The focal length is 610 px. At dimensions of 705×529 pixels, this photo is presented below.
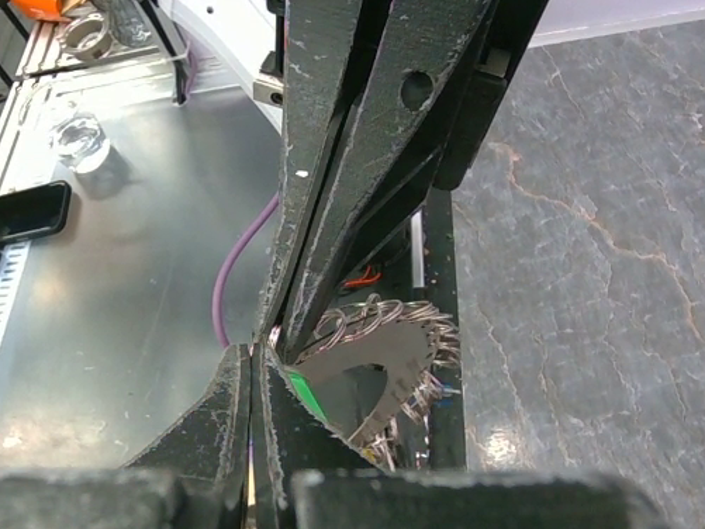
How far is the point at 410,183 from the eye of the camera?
0.637 feet

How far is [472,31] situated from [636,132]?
55.2cm

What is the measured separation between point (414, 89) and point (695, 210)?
515mm

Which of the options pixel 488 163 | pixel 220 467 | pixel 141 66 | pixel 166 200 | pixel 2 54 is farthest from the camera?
pixel 2 54

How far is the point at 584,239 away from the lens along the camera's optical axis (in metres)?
0.583

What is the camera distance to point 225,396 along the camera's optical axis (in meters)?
0.106

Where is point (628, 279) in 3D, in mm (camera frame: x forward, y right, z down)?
(558, 232, 14)

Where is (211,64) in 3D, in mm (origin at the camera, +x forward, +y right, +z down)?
(797, -188, -267)

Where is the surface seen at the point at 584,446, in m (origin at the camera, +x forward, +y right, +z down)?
(0.494, 0.177, 0.142)

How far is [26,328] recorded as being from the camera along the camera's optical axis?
0.634m

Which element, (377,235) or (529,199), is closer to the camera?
(377,235)

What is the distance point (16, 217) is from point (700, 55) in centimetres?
77.5

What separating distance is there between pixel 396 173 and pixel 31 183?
2.392 ft

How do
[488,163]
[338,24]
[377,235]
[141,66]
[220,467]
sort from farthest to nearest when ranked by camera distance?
1. [141,66]
2. [488,163]
3. [377,235]
4. [338,24]
5. [220,467]

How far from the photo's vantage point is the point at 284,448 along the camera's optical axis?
0.083 meters

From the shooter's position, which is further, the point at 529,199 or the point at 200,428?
the point at 529,199

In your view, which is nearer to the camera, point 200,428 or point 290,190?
point 200,428

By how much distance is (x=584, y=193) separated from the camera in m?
0.608

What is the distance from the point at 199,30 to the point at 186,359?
11.99 inches

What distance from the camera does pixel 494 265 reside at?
585mm

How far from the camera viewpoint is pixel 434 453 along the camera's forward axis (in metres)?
0.512

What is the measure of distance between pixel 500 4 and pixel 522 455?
40.8 centimetres

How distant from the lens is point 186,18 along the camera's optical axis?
46.1 centimetres
